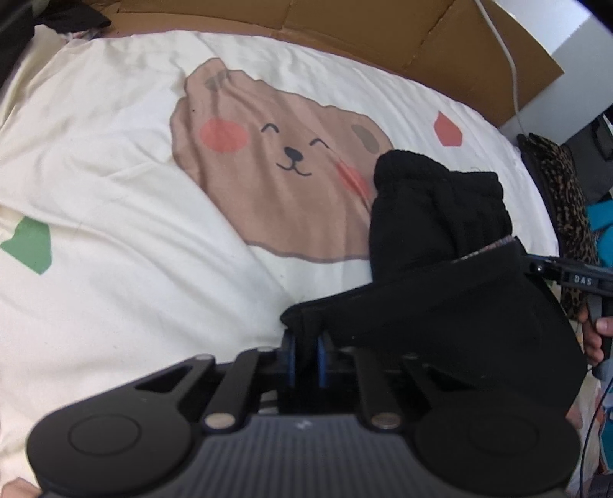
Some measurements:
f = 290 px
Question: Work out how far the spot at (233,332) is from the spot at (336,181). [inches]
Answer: The distance is about 5.3 inches.

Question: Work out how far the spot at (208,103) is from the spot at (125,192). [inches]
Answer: The distance is about 4.1 inches.

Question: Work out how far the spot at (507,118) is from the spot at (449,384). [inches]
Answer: The distance is about 22.3 inches.

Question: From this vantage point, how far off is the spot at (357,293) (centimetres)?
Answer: About 16.1 centimetres from the camera.

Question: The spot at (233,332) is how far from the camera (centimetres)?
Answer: The camera is 14.8 centimetres from the spot at (233,332).

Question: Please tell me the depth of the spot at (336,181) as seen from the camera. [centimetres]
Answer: It's about 21.0 centimetres away.

